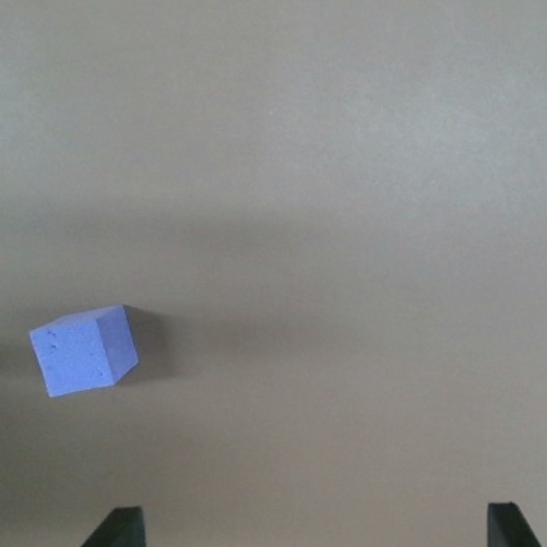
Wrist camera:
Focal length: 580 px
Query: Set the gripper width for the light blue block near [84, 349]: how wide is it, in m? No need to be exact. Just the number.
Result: 0.08
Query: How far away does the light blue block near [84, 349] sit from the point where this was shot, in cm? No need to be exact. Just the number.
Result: 49
